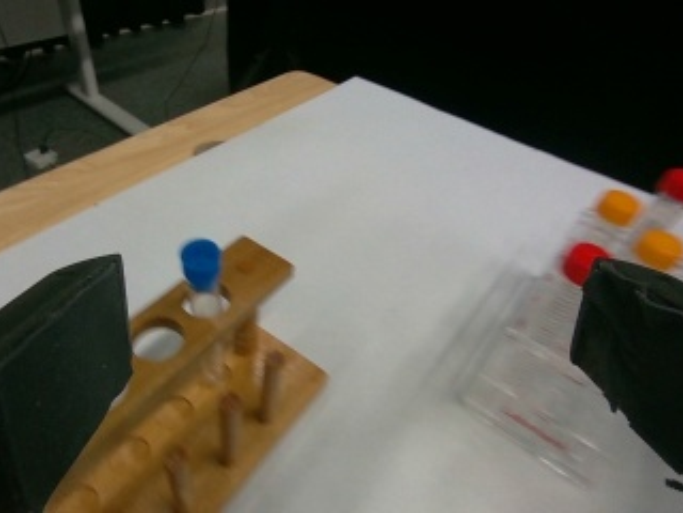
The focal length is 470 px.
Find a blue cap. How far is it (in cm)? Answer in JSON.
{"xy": [201, 255], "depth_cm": 18.7}
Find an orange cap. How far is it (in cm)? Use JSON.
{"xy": [660, 251], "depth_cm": 22.5}
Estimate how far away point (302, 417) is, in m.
0.271
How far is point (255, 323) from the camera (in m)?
0.262
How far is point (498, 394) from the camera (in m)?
0.265
